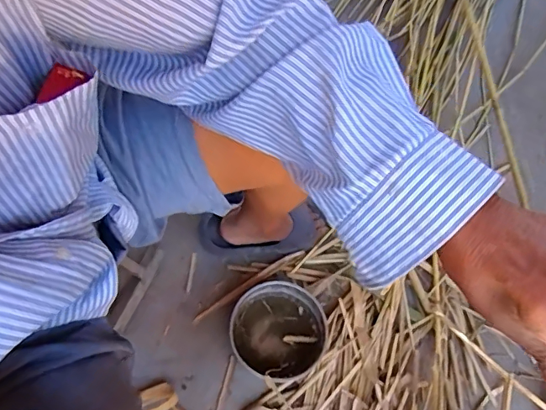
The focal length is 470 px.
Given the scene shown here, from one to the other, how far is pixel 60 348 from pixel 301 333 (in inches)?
19.09

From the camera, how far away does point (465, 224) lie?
305 mm

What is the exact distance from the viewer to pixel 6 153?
0.959 ft

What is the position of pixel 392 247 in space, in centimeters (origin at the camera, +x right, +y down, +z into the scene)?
(8.4, 3.0, 33.1)

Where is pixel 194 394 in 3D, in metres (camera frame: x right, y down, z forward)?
(-0.131, 0.316, 0.789)

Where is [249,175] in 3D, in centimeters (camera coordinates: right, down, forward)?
(-2.6, -3.2, 50.7)

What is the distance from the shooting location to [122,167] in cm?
49.4

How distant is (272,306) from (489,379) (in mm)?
403

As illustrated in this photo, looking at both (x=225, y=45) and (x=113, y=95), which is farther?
(x=113, y=95)

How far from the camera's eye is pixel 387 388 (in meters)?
0.792

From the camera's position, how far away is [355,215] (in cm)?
33.2

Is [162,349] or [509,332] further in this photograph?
[162,349]

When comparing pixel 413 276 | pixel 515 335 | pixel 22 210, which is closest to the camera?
pixel 515 335

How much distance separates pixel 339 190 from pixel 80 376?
28.5cm

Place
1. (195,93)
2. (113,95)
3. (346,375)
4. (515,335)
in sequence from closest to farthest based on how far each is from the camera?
(515,335), (195,93), (113,95), (346,375)

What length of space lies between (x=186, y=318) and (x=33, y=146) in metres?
0.605

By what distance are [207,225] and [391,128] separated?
565 mm

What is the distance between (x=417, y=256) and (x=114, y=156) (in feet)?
1.057

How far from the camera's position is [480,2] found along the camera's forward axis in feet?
4.276

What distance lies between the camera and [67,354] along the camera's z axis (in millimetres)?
423

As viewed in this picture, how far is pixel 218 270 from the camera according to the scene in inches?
35.36

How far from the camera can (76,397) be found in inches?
15.75

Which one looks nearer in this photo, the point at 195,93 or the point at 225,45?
the point at 225,45
